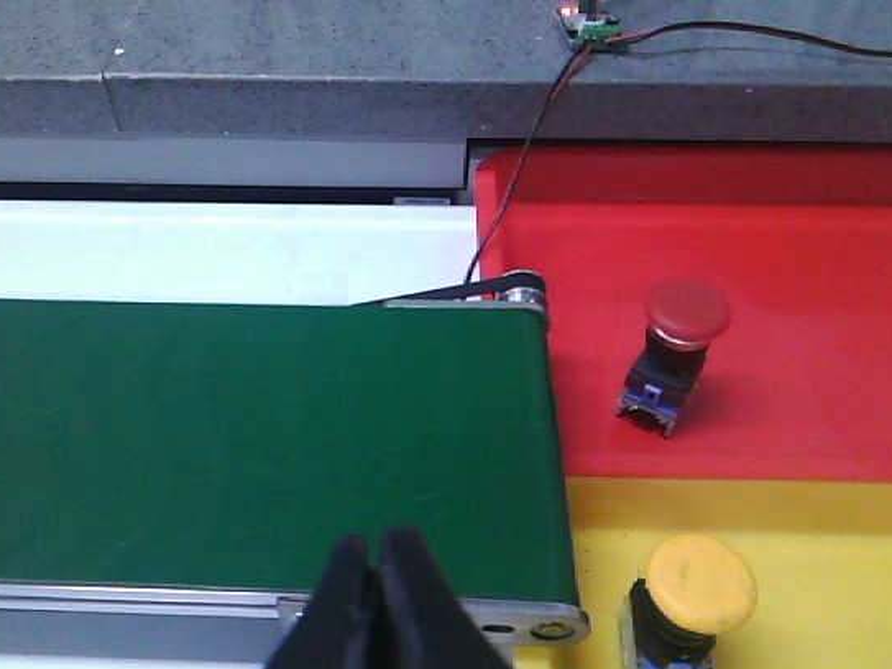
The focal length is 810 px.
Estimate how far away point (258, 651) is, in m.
0.345
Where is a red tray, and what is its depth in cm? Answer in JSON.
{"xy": [792, 229], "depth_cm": 52.1}
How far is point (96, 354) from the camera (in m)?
0.376
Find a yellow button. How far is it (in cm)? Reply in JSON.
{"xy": [700, 584], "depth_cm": 29.0}
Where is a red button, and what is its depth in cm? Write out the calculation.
Pixel: (690, 311)
Endpoints: (648, 312), (730, 312)
Apparent size = 730 - 648 = 82 px
Real size ≈ 3.6 cm
Depth = focal length × real size / apparent size = 810 × 3.6 / 82 = 35.6 cm
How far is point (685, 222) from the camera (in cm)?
52.7
